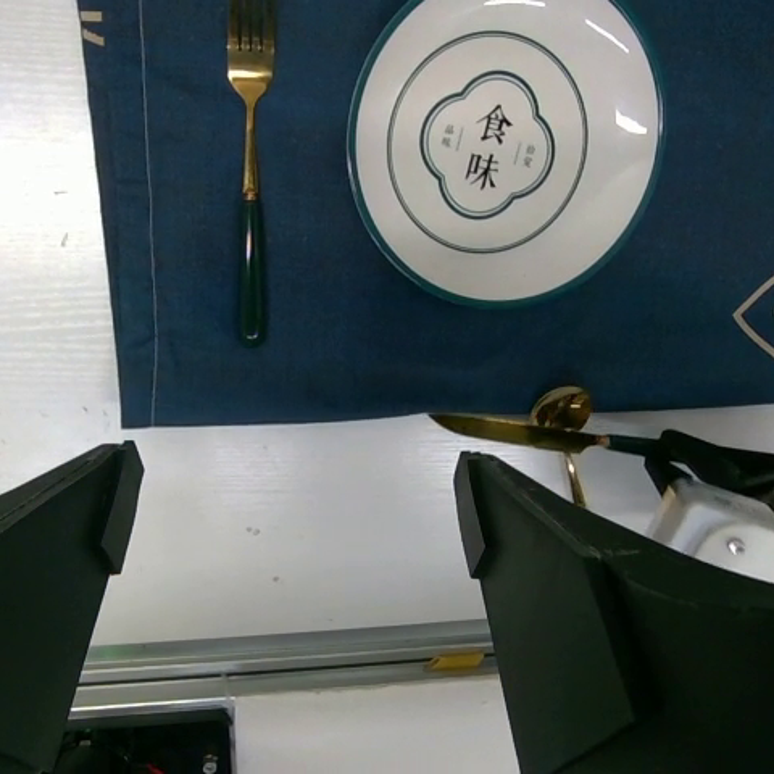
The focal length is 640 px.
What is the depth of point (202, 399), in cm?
38.3
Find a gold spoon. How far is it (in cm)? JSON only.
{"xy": [565, 410], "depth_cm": 40.3}
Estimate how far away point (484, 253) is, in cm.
37.1
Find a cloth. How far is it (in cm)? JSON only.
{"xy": [708, 313], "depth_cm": 40.2}
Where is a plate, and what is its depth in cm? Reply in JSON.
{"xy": [507, 116], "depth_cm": 35.1}
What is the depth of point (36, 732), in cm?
10.5
